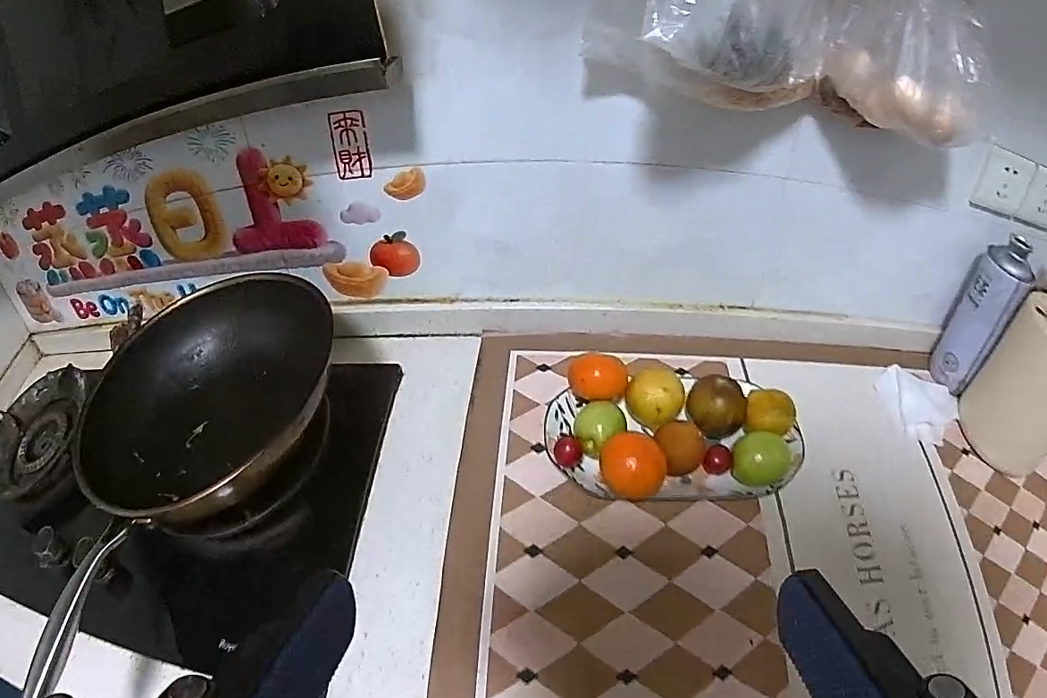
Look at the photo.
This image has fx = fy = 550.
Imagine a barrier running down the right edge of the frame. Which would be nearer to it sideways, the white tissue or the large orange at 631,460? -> The white tissue.
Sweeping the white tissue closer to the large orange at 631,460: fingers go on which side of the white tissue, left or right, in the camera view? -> Right.
